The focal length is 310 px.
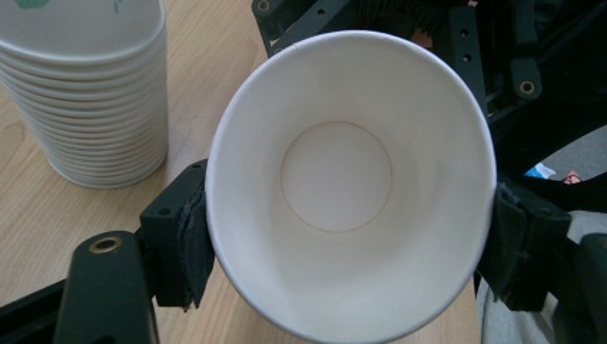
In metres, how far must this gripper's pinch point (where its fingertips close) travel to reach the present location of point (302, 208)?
0.033

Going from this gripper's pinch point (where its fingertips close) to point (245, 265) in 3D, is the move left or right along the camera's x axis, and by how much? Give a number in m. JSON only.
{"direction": "left", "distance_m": 0.026}

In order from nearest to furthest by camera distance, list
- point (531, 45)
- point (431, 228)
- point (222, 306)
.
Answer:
point (431, 228)
point (531, 45)
point (222, 306)

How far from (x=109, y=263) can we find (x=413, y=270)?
3.03 inches

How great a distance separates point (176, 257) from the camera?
7.1 centimetres

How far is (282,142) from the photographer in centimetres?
12.1

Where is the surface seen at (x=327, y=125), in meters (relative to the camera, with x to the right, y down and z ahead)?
(0.010, -0.020, 0.130)

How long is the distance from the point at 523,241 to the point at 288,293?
60 millimetres

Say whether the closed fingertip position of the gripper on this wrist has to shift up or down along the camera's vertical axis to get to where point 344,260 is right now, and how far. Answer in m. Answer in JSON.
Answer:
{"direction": "down", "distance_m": 0.028}

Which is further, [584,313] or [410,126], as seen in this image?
[410,126]

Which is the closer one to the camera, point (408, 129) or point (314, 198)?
point (408, 129)

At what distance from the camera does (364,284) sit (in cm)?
9.3

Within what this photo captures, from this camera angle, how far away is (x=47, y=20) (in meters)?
0.107

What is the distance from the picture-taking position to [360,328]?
8.0cm

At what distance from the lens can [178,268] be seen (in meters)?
0.071

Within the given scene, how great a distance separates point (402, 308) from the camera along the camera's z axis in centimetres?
8.2

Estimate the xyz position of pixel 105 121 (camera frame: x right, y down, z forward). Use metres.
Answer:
(-0.096, -0.025, 0.150)

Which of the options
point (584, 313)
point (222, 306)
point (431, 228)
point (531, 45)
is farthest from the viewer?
point (222, 306)

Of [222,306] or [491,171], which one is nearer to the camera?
[491,171]

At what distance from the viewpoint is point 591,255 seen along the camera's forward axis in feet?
0.199

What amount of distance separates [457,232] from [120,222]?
186mm

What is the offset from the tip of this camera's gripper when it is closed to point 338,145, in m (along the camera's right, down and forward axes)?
(0.005, -0.013, 0.021)

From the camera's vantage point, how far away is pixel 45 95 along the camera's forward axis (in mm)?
131

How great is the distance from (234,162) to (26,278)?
6.05 inches

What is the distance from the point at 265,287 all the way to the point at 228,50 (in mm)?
270

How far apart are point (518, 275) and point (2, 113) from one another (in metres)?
0.285

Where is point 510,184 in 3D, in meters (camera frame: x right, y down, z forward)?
(0.055, 0.003, 0.082)
